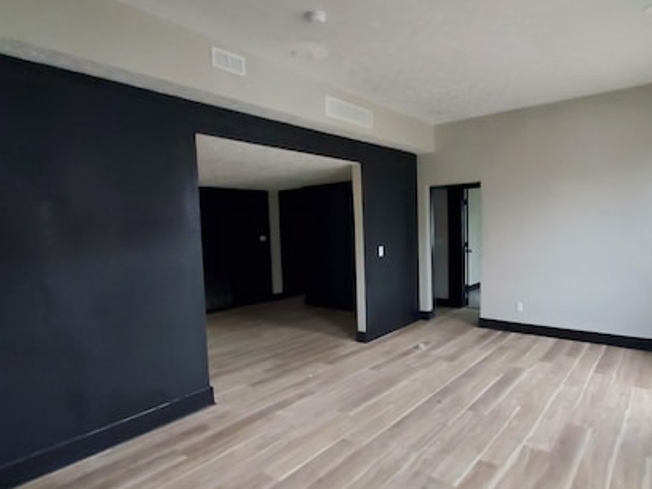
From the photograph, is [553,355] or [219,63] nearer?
[219,63]

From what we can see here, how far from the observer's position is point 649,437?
96.1 inches

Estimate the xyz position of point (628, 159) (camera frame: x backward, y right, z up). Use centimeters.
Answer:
(-407, 340, 96)

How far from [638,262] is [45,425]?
5.43m

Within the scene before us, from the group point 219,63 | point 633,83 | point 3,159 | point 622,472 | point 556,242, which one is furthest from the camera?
point 556,242

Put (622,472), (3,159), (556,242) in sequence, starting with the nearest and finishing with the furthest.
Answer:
(622,472), (3,159), (556,242)

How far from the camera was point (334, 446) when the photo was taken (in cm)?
270

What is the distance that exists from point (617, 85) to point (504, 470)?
410cm

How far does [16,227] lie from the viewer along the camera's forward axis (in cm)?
263

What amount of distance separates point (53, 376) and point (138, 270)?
2.64 feet

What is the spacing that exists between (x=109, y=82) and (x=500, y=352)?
436cm

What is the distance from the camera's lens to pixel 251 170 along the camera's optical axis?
5266 mm

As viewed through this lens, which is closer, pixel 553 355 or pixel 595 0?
pixel 595 0

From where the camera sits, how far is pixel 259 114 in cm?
376

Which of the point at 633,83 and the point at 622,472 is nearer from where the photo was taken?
the point at 622,472

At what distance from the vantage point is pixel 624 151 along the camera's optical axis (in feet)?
13.5

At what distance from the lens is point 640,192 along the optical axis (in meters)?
4.01

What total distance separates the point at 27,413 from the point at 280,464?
152 centimetres

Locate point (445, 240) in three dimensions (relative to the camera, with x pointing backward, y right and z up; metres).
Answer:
(-6.80, 2.12, 0.07)

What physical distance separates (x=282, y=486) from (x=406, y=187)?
14.3ft

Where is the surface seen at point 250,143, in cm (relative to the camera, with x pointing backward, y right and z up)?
(-382, -65, 92)

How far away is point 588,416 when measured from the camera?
2.78m

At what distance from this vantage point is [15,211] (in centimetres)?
263
